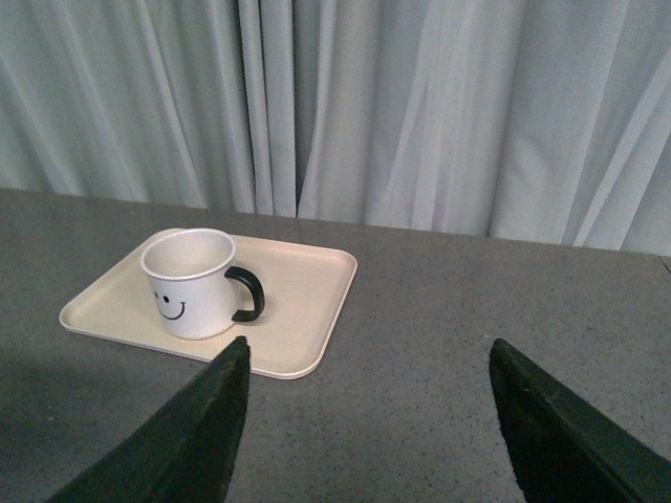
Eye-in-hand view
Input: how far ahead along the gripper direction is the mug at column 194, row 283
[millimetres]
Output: Estimated 249 millimetres.
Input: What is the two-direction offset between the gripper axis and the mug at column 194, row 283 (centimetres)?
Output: Aligning the claw with the mug at column 194, row 283 in the gripper frame takes 14.1 centimetres to the left and 14.8 centimetres down.
